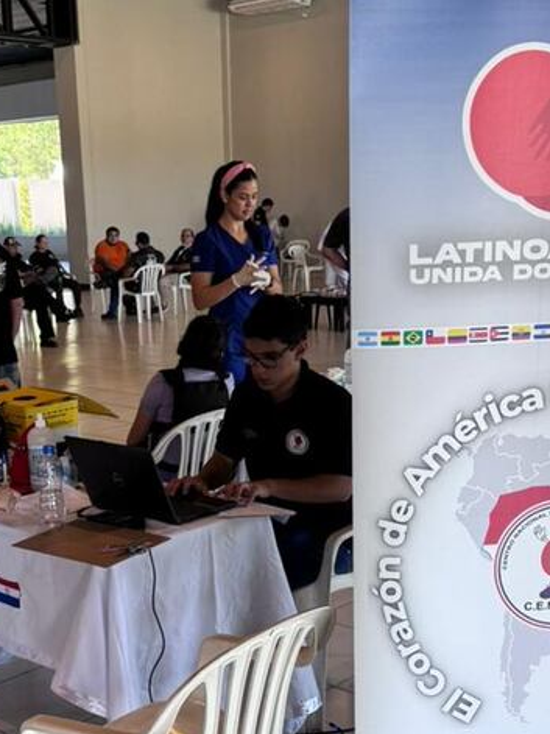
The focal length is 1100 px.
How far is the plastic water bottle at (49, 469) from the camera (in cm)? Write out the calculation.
Edge pixels: (35, 417), (57, 523)
Physical span ~ 29.0 cm
Apparent span = sqrt((57 - 35)**2 + (523 - 417)**2) = 108 px
Depth = focal length * physical span / apparent span = 1100 * 29.0 / 108 = 295.4 cm
